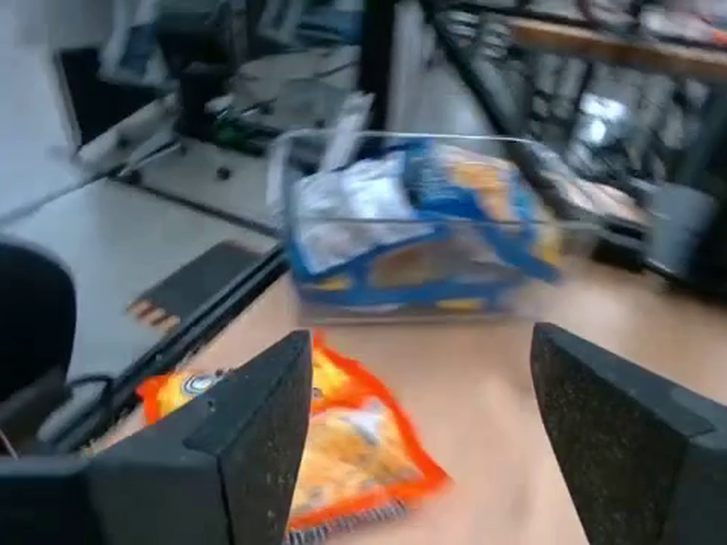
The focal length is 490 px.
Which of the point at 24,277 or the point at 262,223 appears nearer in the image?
the point at 24,277

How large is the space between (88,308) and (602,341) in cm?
163.9

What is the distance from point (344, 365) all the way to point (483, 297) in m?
0.136

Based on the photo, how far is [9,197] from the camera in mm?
2132

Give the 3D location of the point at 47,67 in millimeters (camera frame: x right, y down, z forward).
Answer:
(-1386, -902, 2167)

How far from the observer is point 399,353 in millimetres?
367

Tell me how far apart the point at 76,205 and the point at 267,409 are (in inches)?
94.95

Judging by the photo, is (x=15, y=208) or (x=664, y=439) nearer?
(x=664, y=439)

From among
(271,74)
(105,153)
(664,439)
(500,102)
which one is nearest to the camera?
(664,439)

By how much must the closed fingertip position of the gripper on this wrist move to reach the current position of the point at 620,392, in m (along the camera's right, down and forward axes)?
(0.026, 0.000, -0.036)

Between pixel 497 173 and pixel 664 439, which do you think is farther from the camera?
pixel 497 173

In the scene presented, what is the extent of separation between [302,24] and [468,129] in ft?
9.323

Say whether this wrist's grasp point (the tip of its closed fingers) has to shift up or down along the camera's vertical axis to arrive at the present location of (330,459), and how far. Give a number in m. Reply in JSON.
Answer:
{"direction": "down", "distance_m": 0.081}

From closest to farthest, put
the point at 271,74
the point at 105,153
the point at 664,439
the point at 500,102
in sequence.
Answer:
1. the point at 664,439
2. the point at 500,102
3. the point at 105,153
4. the point at 271,74

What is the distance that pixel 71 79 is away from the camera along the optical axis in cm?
212.8

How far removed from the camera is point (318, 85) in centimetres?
298.7

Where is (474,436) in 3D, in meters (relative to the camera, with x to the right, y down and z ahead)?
(0.071, 0.104, 0.311)

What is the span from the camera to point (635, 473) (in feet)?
0.228

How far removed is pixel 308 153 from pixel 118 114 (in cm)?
228.6

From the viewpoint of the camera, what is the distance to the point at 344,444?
267mm

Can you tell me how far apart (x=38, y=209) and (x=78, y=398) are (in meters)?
2.165

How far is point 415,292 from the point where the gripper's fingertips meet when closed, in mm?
265

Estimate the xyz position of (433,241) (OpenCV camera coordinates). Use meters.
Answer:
(0.050, -0.022, 0.349)

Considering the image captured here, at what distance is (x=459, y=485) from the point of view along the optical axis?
28.3cm

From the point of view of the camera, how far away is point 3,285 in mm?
568

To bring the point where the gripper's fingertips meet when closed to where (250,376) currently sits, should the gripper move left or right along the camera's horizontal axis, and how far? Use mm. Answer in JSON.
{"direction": "left", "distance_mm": 31}

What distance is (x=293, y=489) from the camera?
9.0cm
